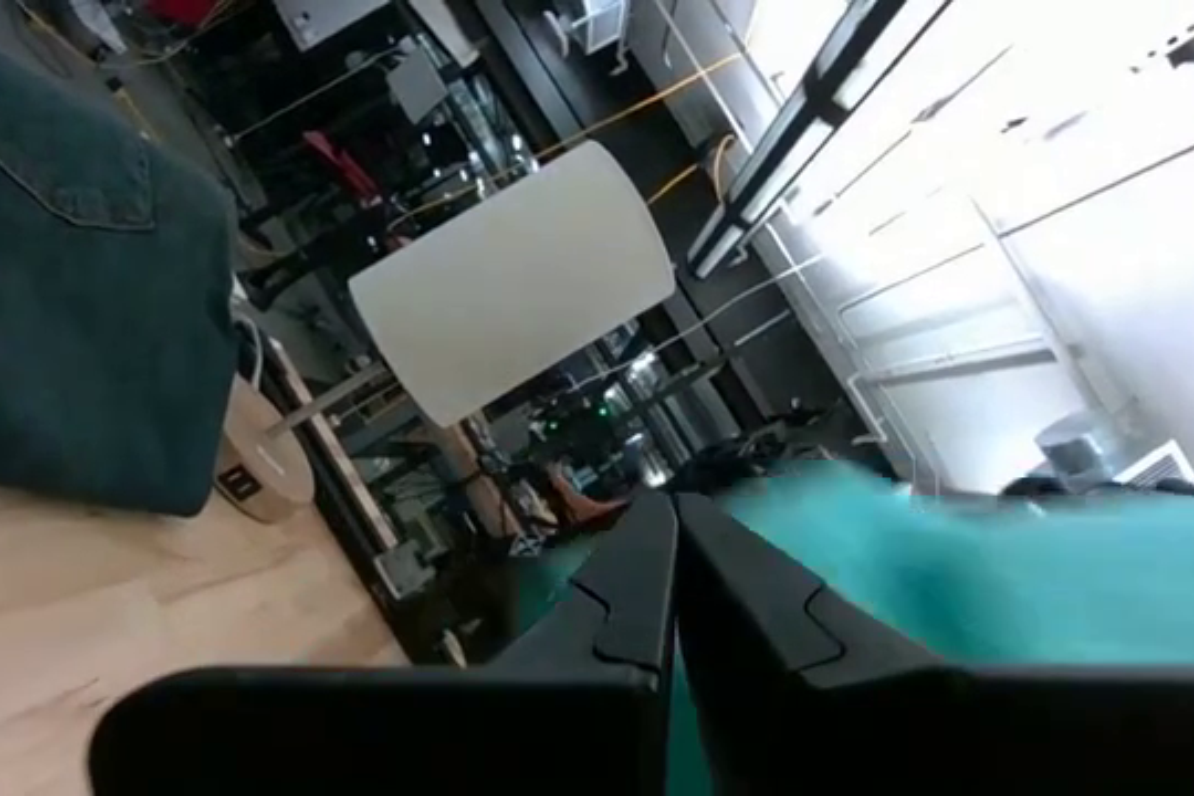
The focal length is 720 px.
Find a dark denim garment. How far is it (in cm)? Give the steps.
Position in the image: (63, 341)
Endpoints: (59, 87), (59, 496)
Span in the image = 496 - 87 = 409 px
Real span: about 22.0 cm
Distance = focal length * real span / span in the image = 720 * 22.0 / 409 = 38.7 cm
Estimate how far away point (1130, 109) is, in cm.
222.1
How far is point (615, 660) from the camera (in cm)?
5.9
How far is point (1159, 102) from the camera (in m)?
2.134
